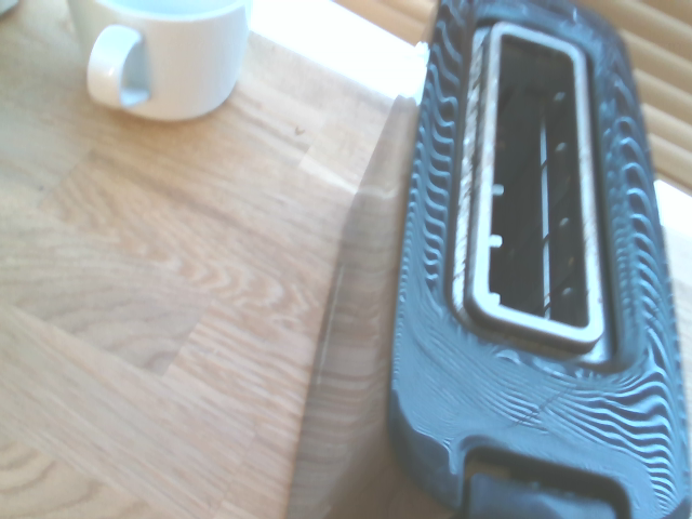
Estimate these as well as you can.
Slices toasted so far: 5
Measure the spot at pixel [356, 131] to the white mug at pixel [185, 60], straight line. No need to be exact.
11 centimetres
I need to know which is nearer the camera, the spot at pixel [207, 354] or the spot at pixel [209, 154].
The spot at pixel [207, 354]
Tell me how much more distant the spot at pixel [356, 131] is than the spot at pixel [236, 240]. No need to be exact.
6 centimetres
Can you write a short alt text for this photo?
A toaster with one long slot stands on a wooden surface near a mug.
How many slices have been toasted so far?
So far, 5 slices have been toasted.
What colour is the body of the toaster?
Dark grey or black
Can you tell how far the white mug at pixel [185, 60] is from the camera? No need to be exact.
33 centimetres
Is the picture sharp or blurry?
Somewhat blurry
